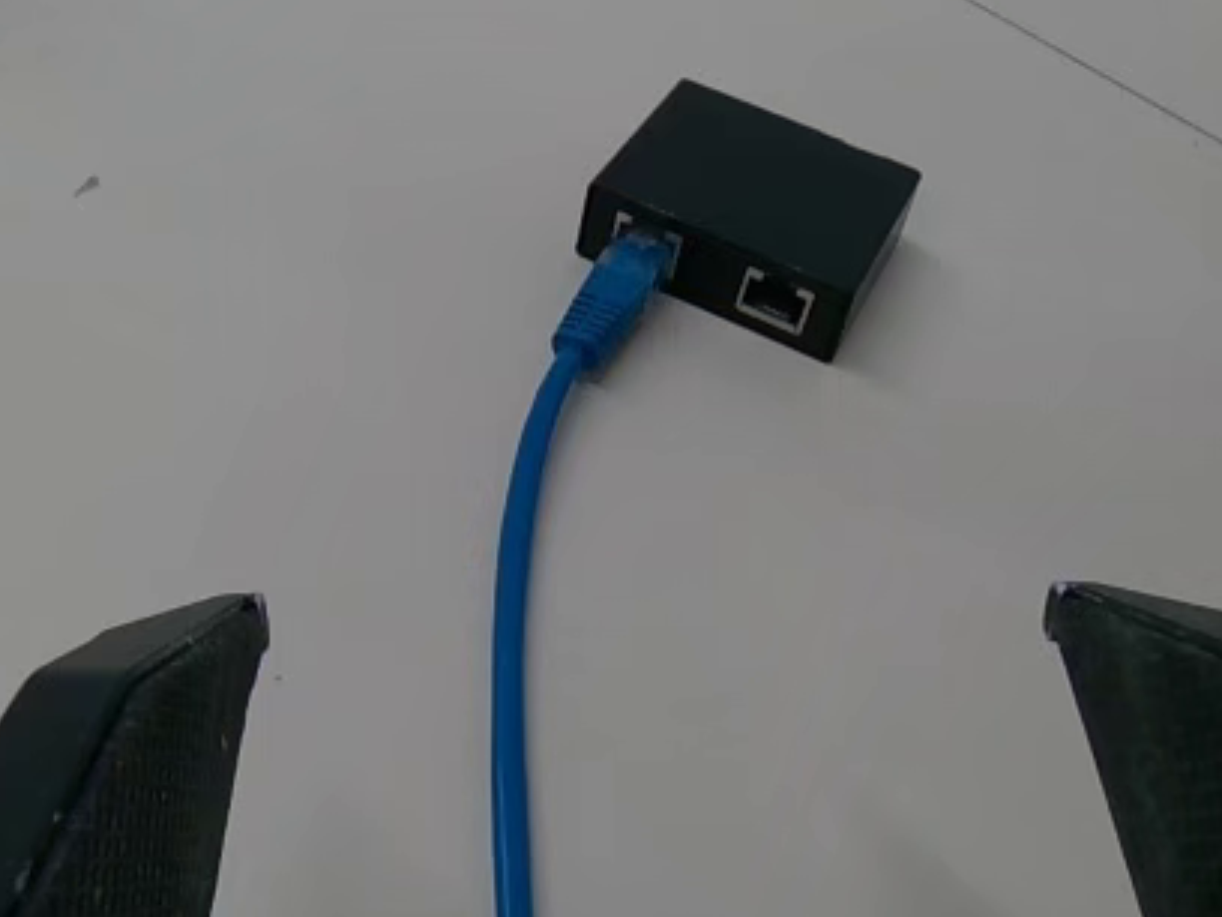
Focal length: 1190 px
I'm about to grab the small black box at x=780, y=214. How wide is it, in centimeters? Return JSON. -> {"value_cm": 5.5}
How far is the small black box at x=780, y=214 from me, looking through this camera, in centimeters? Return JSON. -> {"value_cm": 22.6}
